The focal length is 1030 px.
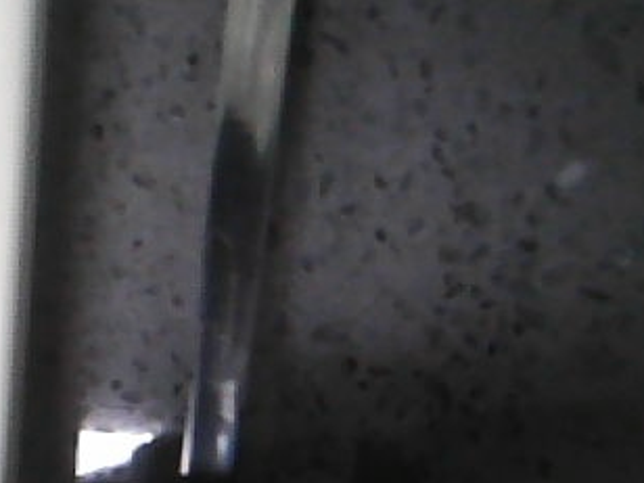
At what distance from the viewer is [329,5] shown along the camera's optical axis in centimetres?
12.7

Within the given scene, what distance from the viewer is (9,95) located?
4.64 inches

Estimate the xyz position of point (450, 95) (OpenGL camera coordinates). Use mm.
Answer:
(15, 17, -126)

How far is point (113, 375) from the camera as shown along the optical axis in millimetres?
128

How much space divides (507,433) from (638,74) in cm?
4.5

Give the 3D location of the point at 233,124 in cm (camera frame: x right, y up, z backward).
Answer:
(-1.1, 1.4, -12.7)

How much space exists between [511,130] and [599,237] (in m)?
0.016

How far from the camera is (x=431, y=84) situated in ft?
0.414

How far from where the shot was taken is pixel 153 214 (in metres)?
0.128

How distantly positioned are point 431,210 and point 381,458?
0.101ft

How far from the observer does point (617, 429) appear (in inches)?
4.91

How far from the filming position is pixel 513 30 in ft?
0.412

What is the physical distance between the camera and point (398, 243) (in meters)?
0.126

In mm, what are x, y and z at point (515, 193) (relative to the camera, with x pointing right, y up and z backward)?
(23, 6, -126)

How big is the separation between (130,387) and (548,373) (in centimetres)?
5.1

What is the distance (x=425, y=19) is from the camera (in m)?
0.126
